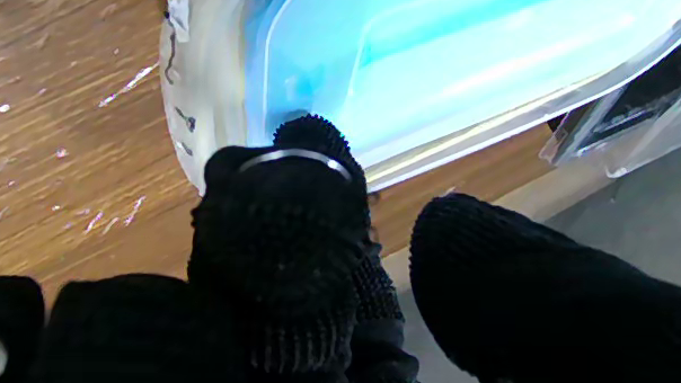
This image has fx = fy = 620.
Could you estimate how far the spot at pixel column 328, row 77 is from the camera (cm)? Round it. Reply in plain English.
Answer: Seen from the camera, the spot at pixel column 328, row 77 lies at a depth of 13 cm.
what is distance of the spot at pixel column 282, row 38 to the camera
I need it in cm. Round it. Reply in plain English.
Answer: The distance from the camera to the spot at pixel column 282, row 38 is 11 cm.
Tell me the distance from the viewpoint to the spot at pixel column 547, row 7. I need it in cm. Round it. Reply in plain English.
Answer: From where the picture was taken, the spot at pixel column 547, row 7 is about 16 cm away.
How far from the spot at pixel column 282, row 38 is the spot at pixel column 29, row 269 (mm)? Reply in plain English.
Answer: A string stretched from the spot at pixel column 29, row 269 to the spot at pixel column 282, row 38 would measure 159 mm.
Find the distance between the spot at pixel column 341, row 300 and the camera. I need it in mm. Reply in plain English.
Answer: The distance from the camera to the spot at pixel column 341, row 300 is 67 mm.
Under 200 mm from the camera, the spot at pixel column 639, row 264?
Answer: no
